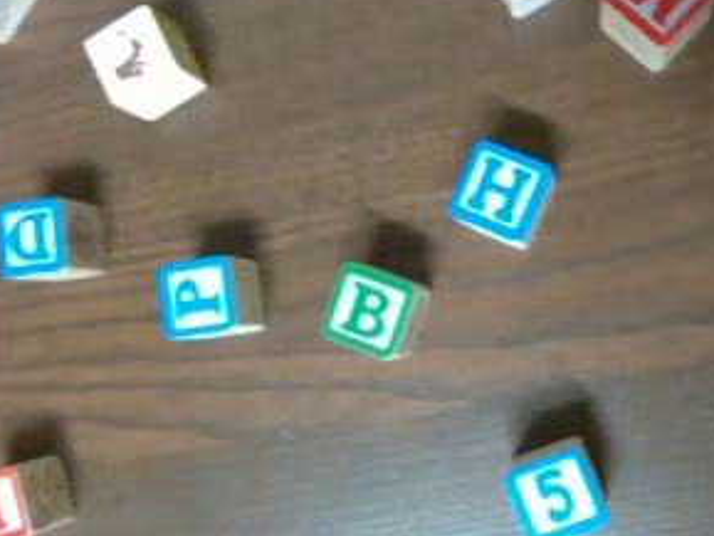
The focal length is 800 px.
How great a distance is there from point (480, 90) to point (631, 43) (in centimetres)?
6.1

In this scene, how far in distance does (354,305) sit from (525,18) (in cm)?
13.5

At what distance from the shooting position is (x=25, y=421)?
37.4 centimetres

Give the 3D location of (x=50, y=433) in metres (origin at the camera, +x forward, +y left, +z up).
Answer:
(0.371, 0.136, -0.075)

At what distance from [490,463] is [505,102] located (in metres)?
0.146

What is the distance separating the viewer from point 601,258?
0.310 metres

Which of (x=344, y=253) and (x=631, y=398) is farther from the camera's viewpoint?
(x=344, y=253)

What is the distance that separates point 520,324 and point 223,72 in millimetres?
167

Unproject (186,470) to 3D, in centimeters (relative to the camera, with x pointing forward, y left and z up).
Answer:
(35.1, 7.3, -8.8)

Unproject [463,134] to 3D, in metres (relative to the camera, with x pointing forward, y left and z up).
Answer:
(0.329, -0.044, 0.054)

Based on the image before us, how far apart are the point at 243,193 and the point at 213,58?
0.061 m

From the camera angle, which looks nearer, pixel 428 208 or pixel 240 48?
pixel 428 208

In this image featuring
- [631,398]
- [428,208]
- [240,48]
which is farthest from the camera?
[240,48]

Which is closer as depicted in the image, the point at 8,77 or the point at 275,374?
the point at 275,374

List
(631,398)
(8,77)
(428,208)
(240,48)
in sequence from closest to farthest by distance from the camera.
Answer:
(631,398) < (428,208) < (240,48) < (8,77)

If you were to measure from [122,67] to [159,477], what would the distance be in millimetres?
172

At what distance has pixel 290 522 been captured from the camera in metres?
0.337

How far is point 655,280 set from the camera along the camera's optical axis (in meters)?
0.304

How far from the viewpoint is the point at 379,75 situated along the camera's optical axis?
1.117 feet

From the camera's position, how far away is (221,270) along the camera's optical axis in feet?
1.050

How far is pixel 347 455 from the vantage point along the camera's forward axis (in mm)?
332

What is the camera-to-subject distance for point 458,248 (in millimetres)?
326

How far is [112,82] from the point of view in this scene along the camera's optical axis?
0.339 meters
